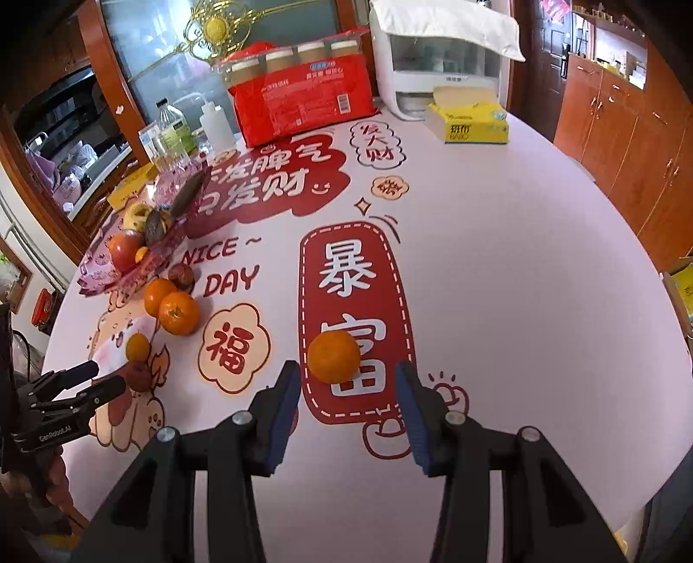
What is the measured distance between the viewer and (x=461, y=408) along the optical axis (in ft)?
0.566

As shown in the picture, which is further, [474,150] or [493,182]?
[474,150]

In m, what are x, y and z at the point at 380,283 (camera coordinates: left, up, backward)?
(-0.031, 0.013, -0.242)

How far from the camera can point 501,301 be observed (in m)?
0.214

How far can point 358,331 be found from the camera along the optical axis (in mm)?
220

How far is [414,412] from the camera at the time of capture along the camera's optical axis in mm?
85

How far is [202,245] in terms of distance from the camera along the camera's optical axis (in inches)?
12.50

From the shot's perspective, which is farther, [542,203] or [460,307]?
[542,203]

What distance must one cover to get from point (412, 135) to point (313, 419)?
0.465m

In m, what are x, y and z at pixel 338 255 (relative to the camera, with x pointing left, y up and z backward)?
(0.010, 0.043, -0.268)

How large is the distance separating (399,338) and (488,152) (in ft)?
1.219

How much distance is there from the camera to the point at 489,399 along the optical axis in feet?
0.562

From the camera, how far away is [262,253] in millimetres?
287

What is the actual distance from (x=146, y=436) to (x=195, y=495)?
0.281 ft

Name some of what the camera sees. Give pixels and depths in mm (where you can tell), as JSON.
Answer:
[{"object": "yellow tissue box", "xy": [468, 121], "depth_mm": 335}, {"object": "lone orange", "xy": [333, 355], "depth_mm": 179}, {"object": "white appliance", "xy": [438, 65]}, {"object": "red pack", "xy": [302, 100], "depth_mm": 407}]

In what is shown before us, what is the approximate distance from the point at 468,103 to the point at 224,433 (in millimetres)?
537

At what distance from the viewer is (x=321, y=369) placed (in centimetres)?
18.1

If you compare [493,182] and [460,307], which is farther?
[493,182]
